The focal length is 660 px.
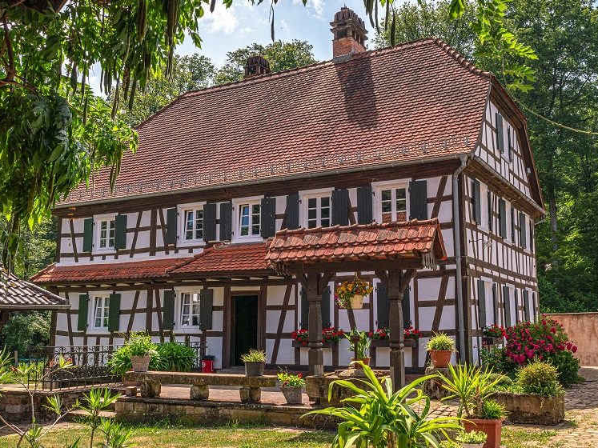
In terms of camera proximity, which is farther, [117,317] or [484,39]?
[117,317]

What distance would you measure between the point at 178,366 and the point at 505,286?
31.3 feet

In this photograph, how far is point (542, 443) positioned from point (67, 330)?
16.2 metres

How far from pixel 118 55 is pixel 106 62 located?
0.13 meters

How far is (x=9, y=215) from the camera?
6776 millimetres

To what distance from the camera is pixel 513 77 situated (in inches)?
218

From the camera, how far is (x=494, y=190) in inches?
731

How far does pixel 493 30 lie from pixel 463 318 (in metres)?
11.3

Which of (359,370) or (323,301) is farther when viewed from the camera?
(323,301)

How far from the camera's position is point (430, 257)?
402 inches

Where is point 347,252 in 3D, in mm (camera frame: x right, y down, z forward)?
(787, 458, 10605)

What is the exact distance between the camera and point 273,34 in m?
4.23

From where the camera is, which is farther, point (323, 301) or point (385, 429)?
point (323, 301)

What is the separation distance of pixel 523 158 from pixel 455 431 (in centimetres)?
1499

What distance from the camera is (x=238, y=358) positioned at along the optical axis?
18.7m

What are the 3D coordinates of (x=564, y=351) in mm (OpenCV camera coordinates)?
(6513, 3129, 16137)

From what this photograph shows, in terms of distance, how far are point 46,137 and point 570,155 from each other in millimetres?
32309

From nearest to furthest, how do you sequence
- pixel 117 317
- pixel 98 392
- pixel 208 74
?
pixel 98 392 → pixel 117 317 → pixel 208 74

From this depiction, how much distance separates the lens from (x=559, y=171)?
1309 inches

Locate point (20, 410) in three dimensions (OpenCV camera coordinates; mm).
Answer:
(-6062, 4050, 14279)

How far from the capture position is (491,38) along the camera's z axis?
4.63m

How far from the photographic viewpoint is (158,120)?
2460 centimetres

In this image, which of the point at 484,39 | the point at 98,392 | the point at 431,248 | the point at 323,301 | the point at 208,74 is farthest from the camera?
the point at 208,74
